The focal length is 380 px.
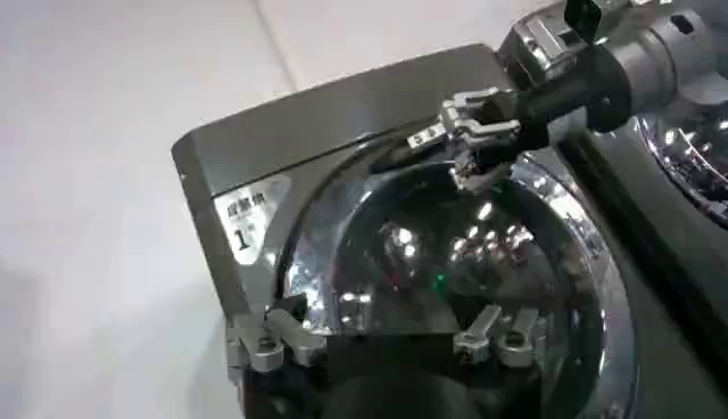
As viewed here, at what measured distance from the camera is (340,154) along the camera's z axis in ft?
2.127

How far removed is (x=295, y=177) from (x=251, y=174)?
7.0 cm

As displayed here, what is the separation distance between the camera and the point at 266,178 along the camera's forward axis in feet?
2.017

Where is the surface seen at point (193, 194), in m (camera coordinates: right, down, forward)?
(-0.274, -0.026, 0.612)

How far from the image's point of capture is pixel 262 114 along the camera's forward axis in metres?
0.656

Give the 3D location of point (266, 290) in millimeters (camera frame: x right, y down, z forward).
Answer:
(-141, 120, 559)

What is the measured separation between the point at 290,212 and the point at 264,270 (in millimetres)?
100

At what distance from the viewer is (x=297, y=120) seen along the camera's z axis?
2.174 ft

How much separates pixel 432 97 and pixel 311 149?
26.5 centimetres

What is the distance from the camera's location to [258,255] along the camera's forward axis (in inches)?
22.60

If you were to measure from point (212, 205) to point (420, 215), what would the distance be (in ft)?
1.117

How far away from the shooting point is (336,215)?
592 mm

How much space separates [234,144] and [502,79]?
0.544 metres

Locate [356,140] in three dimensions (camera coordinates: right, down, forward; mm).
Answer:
(-9, -122, 661)

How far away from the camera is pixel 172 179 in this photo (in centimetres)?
147.7

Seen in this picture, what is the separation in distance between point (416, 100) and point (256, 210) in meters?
0.364

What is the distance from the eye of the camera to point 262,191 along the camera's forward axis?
606 millimetres

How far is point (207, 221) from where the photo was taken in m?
0.594
